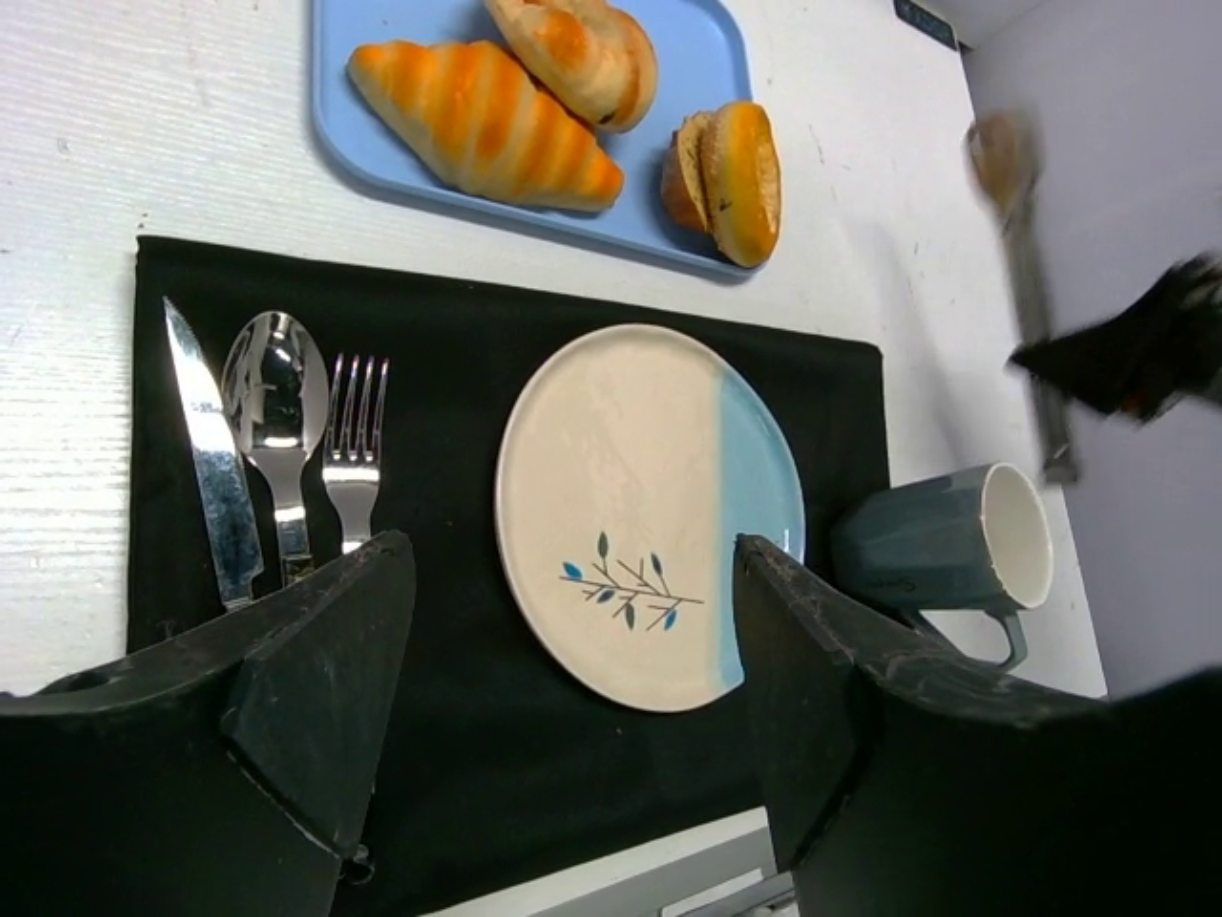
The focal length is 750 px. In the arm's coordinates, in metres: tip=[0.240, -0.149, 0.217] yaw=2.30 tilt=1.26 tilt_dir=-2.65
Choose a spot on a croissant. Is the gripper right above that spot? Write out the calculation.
Croissant: pixel (487, 119)
Where the gripper would land: (303, 622)
Gap right in the image ≈ 0.047 m
Gap up in the image ≈ 0.238 m
Image right, in the arm's axes = (cos(yaw), sin(yaw)) = (cos(2.30), sin(2.30)) = (-0.666, 0.746)
Image up, in the arm's axes = (-sin(yaw), cos(yaw)) = (-0.746, -0.666)
Move = gap right × image right + gap up × image up = 0.047 × (-0.666, 0.746) + 0.238 × (-0.746, -0.666) = (-0.209, -0.123) m
New position = tip + move = (0.240, -0.149) + (-0.209, -0.123) = (0.031, -0.272) m
Length of the move = √((-0.209)² + (-0.123)²) = 0.243 m
Lined up (within 0.02 m)? 0.243 ≥ 0.02, so no
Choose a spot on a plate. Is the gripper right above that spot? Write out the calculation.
Plate: pixel (640, 501)
Where the gripper would land: (303, 622)
Gap right in the image ≈ 0.165 m
Gap up in the image ≈ 0.072 m
Image right, in the arm's axes = (cos(yaw), sin(yaw)) = (cos(2.30), sin(2.30)) = (-0.666, 0.746)
Image up, in the arm's axes = (-sin(yaw), cos(yaw)) = (-0.746, -0.666)
Move = gap right × image right + gap up × image up = 0.165 × (-0.666, 0.746) + 0.072 × (-0.746, -0.666) = (-0.164, 0.075) m
New position = tip + move = (0.240, -0.149) + (-0.164, 0.075) = (0.076, -0.074) m
Length of the move = √((-0.164)² + 0.075²) = 0.180 m
Lined up (within 0.02 m)? 0.180 ≥ 0.02, so no
